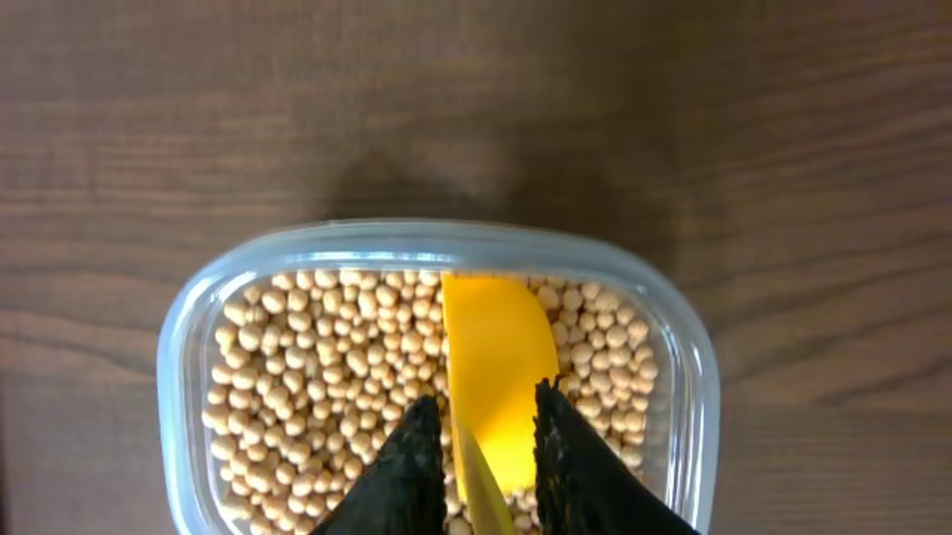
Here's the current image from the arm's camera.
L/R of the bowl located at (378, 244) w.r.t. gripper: left
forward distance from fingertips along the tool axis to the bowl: 0.052m
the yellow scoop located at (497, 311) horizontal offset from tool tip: right: 0.007m
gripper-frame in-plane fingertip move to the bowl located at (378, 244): left: 0.026m / up: 0.021m
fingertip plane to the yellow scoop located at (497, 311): 0.046m
